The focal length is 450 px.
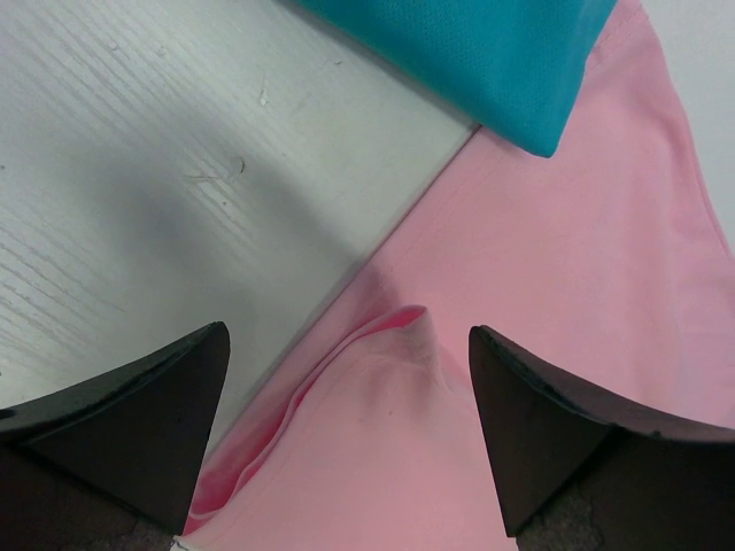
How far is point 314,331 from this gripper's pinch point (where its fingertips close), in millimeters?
49

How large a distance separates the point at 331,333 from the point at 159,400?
0.105m

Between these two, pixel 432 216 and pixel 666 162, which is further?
pixel 666 162

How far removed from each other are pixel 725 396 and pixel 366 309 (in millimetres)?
329

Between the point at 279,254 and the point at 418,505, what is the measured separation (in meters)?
0.164

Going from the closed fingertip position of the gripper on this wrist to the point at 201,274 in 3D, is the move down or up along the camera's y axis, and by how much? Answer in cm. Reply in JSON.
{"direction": "up", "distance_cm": 1.9}

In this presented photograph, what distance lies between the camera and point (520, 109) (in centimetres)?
17.6

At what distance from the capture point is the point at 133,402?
0.088 m

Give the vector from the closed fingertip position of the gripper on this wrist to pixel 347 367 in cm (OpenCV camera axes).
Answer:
(-0.3, 2.2, 5.6)

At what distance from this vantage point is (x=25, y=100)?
136mm

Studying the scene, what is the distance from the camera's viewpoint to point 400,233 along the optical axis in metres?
0.199

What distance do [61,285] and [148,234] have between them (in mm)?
33

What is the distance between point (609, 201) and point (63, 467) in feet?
0.861

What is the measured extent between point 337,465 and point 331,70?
17.5cm

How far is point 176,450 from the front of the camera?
0.108 m

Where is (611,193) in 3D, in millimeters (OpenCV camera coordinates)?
(135, -48, 245)

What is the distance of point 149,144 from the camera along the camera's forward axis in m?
0.152

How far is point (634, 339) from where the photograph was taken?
0.937 ft

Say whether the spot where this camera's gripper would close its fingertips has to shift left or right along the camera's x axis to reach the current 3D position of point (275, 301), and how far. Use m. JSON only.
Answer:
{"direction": "left", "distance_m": 0.032}

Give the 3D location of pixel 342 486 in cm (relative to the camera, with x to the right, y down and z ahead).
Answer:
(-1.1, 10.2, 22.3)

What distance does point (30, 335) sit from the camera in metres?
0.153

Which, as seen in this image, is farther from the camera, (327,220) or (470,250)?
(470,250)

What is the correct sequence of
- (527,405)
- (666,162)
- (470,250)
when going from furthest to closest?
(666,162) > (470,250) > (527,405)

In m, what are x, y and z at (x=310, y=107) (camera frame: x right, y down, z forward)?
(-0.021, -0.066, 0.170)

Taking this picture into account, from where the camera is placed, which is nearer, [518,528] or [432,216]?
[518,528]

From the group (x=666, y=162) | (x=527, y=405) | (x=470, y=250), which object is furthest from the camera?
(x=666, y=162)

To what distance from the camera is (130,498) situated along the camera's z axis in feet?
0.287
